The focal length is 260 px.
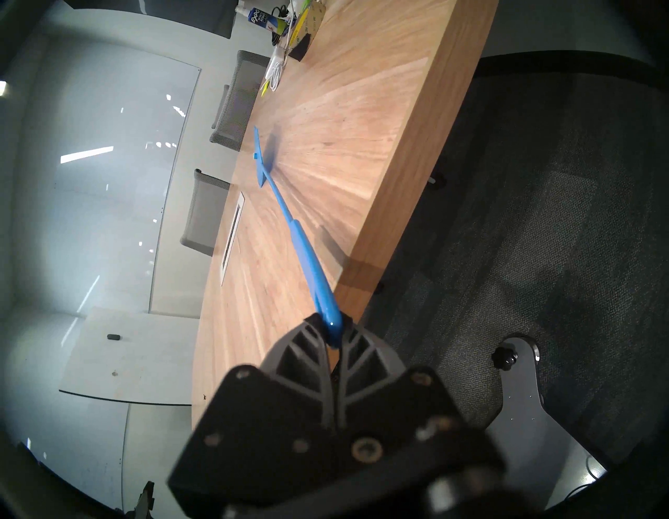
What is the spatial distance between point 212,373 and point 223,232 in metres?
0.55

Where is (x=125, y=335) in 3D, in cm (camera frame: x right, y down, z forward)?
(-210.3, 84.2, 228.5)

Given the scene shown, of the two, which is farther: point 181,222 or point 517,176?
point 181,222

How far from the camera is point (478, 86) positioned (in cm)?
91.6

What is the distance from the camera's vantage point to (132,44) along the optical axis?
182.1cm

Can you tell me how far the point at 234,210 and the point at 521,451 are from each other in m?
1.03

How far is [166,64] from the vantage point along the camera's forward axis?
6.823 ft

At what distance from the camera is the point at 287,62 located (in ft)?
1.77

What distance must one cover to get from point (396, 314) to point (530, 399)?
60.7cm

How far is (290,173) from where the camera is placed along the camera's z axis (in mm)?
319

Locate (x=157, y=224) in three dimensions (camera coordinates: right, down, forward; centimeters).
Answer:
(-187.5, -31.1, 257.1)

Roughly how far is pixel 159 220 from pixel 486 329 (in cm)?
301.8

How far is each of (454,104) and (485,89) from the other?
107.0 cm

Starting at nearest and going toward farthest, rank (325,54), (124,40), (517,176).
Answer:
(325,54), (517,176), (124,40)

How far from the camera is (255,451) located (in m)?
0.05

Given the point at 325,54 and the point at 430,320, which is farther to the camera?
the point at 430,320

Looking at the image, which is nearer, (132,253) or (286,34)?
(286,34)

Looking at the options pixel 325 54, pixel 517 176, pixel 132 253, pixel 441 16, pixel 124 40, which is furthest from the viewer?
pixel 132 253

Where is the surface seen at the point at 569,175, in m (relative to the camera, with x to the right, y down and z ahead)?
(0.684, -0.221, 0.612)

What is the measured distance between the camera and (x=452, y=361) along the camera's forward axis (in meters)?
0.83

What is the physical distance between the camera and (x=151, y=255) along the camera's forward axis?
8.698ft

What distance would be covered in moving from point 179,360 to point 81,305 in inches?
59.27

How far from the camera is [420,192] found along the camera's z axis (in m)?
0.16
